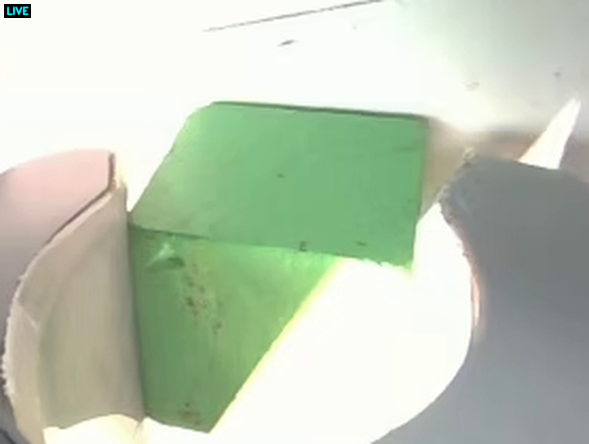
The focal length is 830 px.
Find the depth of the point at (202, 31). 14.3 cm or so.
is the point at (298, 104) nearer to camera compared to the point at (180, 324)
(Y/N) N
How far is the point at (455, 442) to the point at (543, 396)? It's about 0.9 cm.
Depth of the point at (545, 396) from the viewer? Roughly 7.1 cm.
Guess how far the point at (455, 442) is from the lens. Its depth is about 6.7 cm.
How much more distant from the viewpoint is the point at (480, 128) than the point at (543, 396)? Estimated 7.4 cm.
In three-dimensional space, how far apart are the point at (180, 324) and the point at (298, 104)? Just about 5.0 cm.
